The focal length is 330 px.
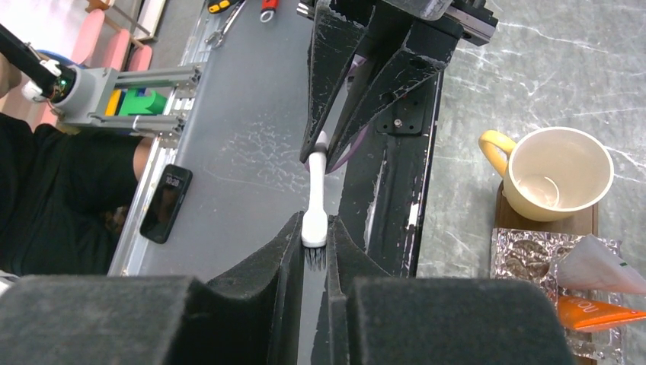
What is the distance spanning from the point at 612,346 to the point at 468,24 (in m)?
0.290

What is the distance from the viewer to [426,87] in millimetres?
503

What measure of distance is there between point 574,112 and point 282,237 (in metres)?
0.467

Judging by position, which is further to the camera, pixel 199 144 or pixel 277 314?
pixel 199 144

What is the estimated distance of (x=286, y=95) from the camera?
0.615 meters

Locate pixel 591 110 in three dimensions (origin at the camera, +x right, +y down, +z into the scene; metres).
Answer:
(0.334, -0.089, 0.415)

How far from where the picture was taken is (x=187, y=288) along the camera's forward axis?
0.117 ft

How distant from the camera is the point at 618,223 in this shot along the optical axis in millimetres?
371

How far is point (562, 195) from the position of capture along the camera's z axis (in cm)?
37.4

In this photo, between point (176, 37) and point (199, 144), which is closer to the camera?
point (199, 144)

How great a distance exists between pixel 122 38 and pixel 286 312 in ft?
8.917

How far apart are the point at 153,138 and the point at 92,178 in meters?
0.229

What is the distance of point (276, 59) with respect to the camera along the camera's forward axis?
0.654 metres

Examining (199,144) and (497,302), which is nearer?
(497,302)

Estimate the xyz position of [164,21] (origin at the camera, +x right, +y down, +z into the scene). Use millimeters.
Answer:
(-1208, -1170, 2402)

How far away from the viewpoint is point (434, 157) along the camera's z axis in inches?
18.73

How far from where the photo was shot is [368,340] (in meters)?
0.032
